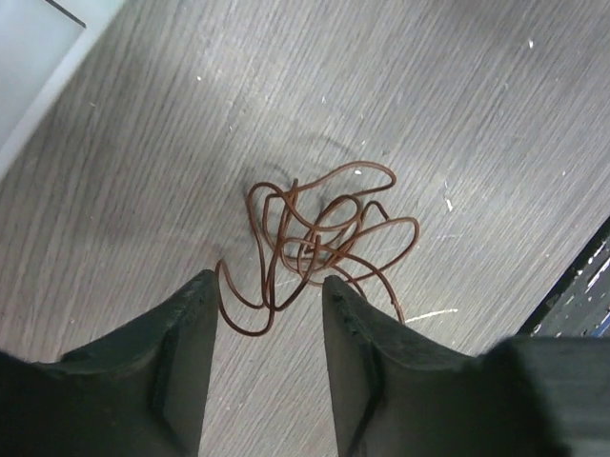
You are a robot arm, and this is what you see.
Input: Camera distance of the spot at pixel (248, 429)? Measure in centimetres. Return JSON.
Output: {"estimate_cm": 23.3}
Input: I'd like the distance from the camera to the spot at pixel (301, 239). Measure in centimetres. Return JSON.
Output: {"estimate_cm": 18.9}
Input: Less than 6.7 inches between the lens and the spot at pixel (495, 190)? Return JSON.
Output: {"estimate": false}
